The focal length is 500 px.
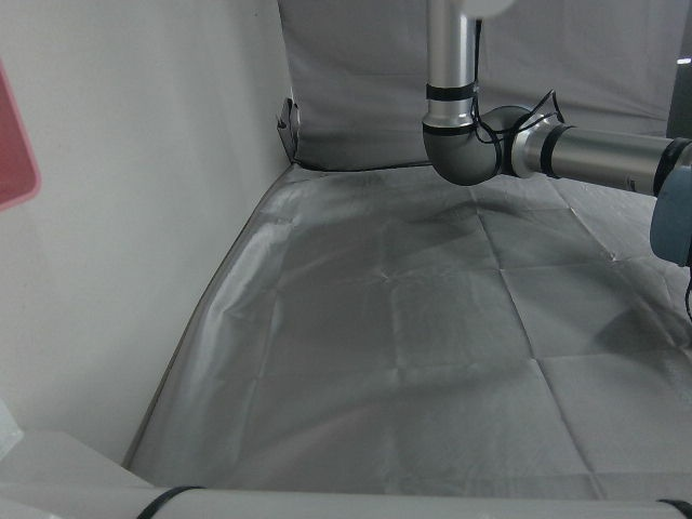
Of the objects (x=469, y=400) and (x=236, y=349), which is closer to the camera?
(x=469, y=400)

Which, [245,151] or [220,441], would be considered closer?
[220,441]

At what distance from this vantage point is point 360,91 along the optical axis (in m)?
1.244

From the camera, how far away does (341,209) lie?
1.036 meters

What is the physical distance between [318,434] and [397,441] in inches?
3.49

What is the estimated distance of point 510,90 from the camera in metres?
1.197

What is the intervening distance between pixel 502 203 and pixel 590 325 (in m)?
0.381

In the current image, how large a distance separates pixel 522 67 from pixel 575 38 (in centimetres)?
12.6

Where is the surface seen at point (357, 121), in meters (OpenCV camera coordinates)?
(0.025, -0.351, 1.276)

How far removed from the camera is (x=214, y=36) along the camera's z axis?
83.3cm

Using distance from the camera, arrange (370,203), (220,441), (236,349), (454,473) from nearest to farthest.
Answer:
(454,473) → (220,441) → (236,349) → (370,203)

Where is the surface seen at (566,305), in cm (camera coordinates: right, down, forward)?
(31.3, 6.7, 71.6)

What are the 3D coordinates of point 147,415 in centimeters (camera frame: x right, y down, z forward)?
(-23.7, 18.6, 59.2)

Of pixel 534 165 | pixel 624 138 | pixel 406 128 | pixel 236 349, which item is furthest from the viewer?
pixel 406 128

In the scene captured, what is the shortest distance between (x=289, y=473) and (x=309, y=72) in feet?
3.285

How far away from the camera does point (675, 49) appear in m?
1.132

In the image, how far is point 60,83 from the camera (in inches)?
18.82

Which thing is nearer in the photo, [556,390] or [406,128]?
[556,390]

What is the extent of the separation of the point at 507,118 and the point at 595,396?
20.08 inches

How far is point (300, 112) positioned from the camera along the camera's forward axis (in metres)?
1.295

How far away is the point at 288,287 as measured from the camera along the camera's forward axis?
2.637ft

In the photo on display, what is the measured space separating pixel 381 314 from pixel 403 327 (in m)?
0.043

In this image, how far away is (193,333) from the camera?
27.12 inches
